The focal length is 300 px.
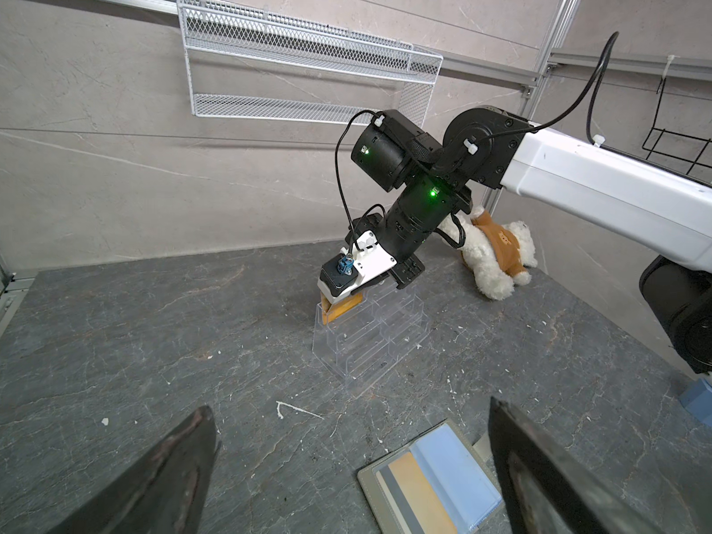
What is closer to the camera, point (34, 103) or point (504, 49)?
point (34, 103)

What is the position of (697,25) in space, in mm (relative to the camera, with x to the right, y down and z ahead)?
(648, -428, 548)

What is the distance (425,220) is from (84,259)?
0.67m

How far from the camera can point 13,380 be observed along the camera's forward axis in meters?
0.39

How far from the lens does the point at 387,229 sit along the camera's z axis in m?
0.37

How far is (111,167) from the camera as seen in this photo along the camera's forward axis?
0.53m

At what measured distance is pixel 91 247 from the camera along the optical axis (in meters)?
0.58

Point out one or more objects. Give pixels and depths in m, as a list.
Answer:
- gold credit card (419, 490): 0.355 m
- grey card holder (369, 480): 0.356 m

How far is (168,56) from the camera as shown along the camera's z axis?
482 millimetres

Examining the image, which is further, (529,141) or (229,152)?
(229,152)

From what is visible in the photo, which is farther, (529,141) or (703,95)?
(703,95)

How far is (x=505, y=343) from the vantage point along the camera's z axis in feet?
1.87

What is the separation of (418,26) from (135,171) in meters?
0.62

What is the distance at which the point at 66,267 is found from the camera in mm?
544

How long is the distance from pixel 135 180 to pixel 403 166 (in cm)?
52.4

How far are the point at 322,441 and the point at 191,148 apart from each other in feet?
1.75

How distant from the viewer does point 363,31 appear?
572 millimetres

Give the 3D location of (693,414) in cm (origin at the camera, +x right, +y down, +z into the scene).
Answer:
(56.4, 23.0, 50.8)
